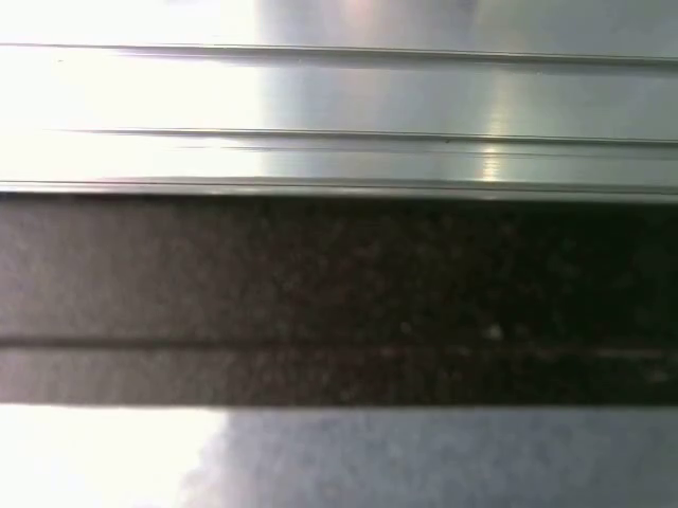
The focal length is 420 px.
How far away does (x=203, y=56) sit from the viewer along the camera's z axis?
195 millimetres

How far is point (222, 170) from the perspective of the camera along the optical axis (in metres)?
0.199

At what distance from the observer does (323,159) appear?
199mm

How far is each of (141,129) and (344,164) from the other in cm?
9.8

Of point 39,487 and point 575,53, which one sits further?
point 575,53

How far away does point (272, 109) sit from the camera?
19.7 centimetres

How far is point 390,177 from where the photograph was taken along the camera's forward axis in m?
0.199

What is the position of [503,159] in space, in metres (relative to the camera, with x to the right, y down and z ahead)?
(0.080, -0.049, 0.200)

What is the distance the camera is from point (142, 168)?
19.9cm

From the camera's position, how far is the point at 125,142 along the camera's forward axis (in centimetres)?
19.9

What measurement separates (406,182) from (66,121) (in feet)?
0.540

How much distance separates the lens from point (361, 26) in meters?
0.194

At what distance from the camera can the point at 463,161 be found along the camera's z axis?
0.200m

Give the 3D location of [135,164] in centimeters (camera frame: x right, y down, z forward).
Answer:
(-9.7, -4.7, 20.0)

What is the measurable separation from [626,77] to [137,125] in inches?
9.20

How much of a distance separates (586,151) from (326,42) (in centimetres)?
13.4

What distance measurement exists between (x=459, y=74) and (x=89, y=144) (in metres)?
0.179

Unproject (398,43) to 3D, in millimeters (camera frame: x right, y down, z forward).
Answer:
(29, -102, 194)

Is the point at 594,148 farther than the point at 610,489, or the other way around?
the point at 594,148

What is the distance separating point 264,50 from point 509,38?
114mm
